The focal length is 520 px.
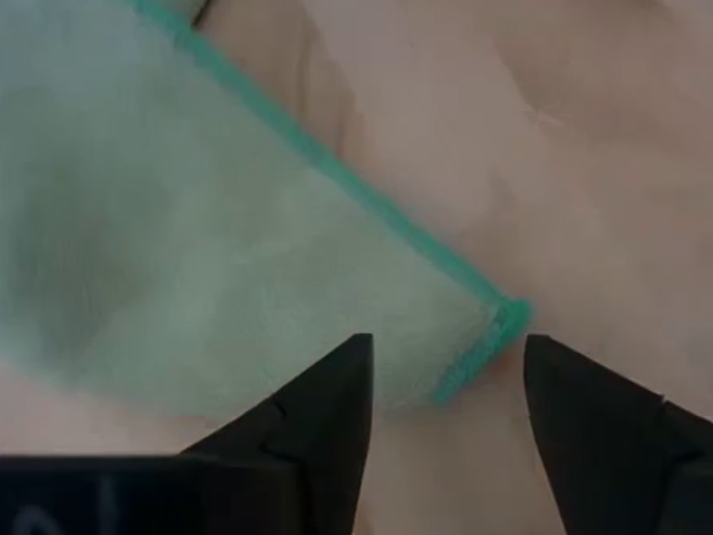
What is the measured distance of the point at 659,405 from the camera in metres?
0.069

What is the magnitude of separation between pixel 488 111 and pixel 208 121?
3.69 inches

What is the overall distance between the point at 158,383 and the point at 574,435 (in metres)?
0.132

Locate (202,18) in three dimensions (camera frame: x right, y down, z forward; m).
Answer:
(-0.061, -0.101, 0.216)

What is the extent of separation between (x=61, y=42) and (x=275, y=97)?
0.081m

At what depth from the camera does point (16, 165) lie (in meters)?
0.187

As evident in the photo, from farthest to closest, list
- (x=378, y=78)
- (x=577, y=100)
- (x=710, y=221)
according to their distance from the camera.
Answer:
(x=378, y=78)
(x=577, y=100)
(x=710, y=221)

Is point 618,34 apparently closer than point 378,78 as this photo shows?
Yes

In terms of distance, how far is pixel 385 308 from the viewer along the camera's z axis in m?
0.150

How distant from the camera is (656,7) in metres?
0.147

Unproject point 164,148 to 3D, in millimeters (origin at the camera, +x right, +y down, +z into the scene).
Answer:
(-64, -40, 182)

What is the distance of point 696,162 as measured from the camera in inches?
5.17

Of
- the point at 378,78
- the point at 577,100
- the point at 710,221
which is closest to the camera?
the point at 710,221

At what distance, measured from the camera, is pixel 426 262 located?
0.491 ft

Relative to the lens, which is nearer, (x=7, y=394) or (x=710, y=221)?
(x=710, y=221)

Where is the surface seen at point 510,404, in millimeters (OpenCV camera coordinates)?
(41, 37, 133)

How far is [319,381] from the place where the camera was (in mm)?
80

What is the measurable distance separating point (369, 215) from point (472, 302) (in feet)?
0.139

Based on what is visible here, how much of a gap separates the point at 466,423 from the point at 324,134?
0.106 m

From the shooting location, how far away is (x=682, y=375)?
12.0cm

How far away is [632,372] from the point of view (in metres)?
0.124

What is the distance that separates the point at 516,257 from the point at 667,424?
0.276 ft
